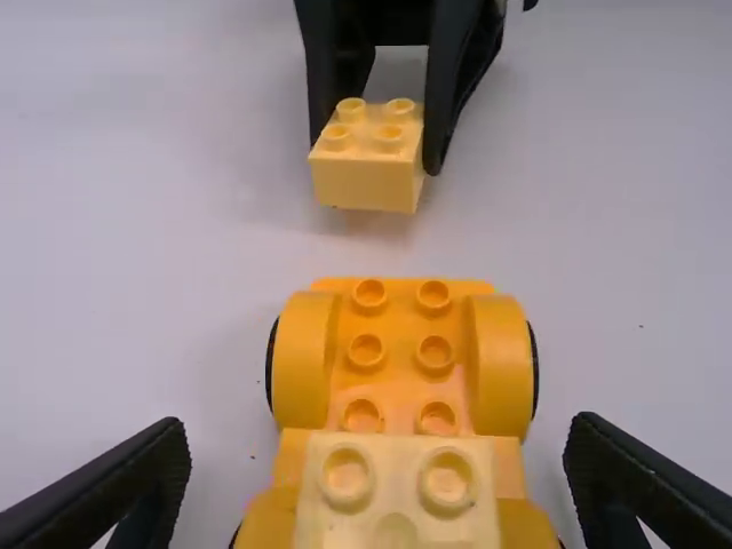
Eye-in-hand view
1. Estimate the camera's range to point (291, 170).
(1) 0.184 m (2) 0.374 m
(1)
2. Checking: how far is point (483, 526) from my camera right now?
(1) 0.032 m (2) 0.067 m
(2)
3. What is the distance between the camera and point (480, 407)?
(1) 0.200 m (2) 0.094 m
(2)
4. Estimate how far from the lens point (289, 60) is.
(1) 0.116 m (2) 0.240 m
(2)
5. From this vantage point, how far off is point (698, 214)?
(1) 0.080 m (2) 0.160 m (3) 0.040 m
(2)
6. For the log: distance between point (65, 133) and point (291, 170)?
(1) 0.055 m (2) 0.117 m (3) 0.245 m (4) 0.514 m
(2)
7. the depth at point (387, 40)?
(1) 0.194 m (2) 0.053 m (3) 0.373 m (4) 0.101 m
(1)
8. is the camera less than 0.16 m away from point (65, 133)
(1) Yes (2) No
(2)
